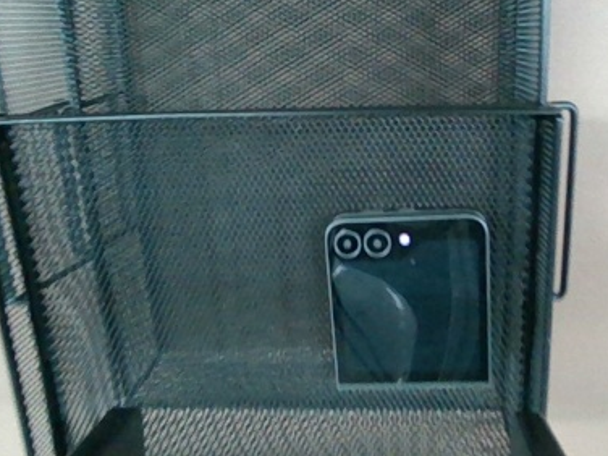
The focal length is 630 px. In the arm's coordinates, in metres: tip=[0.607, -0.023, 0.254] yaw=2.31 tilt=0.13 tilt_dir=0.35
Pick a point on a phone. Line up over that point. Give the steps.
Phone: at (408, 270)
Where the gripper would land: (360, 271)
Error right in the picture ≈ 0.021 m
Error up in the picture ≈ 0.001 m
Picture right, in the arm's axes = (cos(yaw), sin(yaw)) = (cos(2.31), sin(2.31)) = (-0.674, 0.739)
Picture up, in the arm's axes = (-sin(yaw), cos(yaw)) = (-0.739, -0.674)
Move = error right × picture right + error up × picture up = 0.021 × (-0.674, 0.739) + 0.001 × (-0.739, -0.674) = (-0.015, 0.015) m
New position = tip + move = (0.607, -0.023) + (-0.015, 0.015) = (0.592, -0.008) m
Length of the move = √((-0.015)² + 0.015²) = 0.021 m
Lined up already (within 0.02 m)? 0.021 ≥ 0.02, so no
